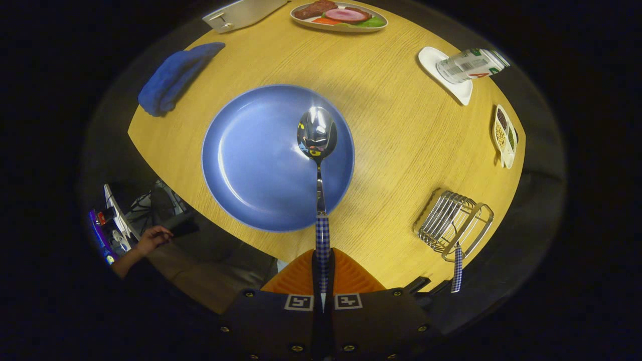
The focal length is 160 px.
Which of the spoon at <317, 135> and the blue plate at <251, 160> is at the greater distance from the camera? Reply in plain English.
The blue plate is further away.

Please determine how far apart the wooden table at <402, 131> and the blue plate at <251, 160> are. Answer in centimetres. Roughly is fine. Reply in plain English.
Estimated: 22 centimeters.

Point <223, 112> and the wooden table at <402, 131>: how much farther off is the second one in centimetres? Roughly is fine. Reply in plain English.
That's about 5 centimeters.

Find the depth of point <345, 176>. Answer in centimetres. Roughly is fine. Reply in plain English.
Roughly 20 centimeters from the viewpoint.

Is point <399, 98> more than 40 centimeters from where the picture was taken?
nope

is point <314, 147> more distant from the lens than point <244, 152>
nope

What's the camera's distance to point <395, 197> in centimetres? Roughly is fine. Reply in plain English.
Somewhere near 24 centimeters.

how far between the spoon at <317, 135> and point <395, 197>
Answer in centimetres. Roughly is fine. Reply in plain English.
Approximately 16 centimeters.

